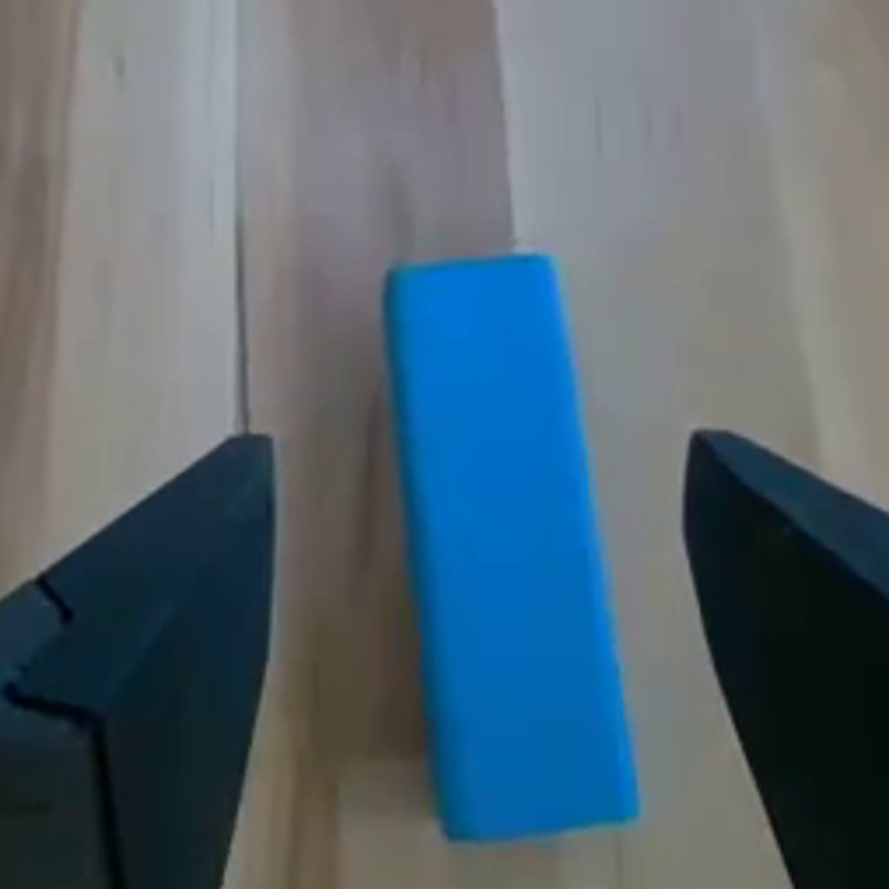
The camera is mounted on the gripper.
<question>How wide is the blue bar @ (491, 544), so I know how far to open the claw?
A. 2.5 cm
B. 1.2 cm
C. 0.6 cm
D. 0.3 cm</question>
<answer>A</answer>
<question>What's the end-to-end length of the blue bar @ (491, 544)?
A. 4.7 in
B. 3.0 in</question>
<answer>B</answer>
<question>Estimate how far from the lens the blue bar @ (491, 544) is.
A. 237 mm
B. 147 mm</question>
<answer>B</answer>
